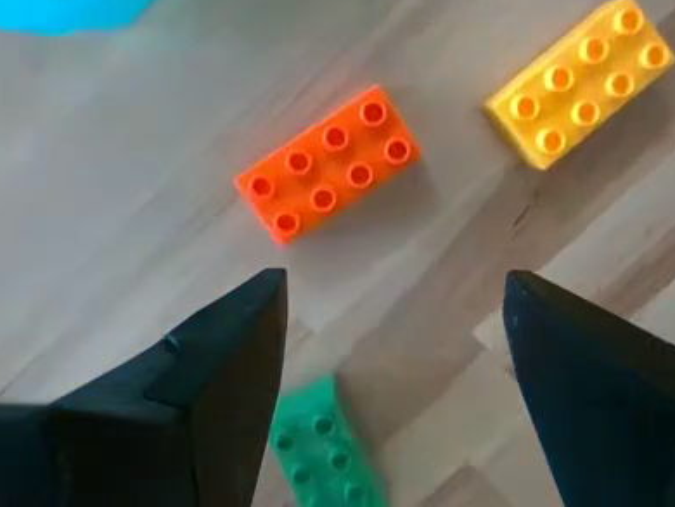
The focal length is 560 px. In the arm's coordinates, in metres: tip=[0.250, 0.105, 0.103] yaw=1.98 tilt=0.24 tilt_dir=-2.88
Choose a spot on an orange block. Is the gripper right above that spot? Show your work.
Orange block: at (327, 166)
Where the gripper would land: (370, 215)
Gap right in the picture ≈ -0.016 m
Gap up in the picture ≈ 0.021 m
Picture right, in the arm's axes = (cos(yaw), sin(yaw)) = (cos(1.98), sin(1.98)) = (-0.398, 0.917)
Picture up, in the arm's axes = (-sin(yaw), cos(yaw)) = (-0.917, -0.398)
Move = gap right · picture right + gap up · picture up = -0.016 · (-0.398, 0.917) + 0.021 · (-0.917, -0.398) = (-0.013, -0.023) m
Goal = tip + move = (0.250, 0.105) + (-0.013, -0.023) = (0.237, 0.082) m
Length of the move = √((-0.013)² + (-0.023)²) = 0.026 m
Lined up (within 0.02 m)? 0.026 ≥ 0.02, so no
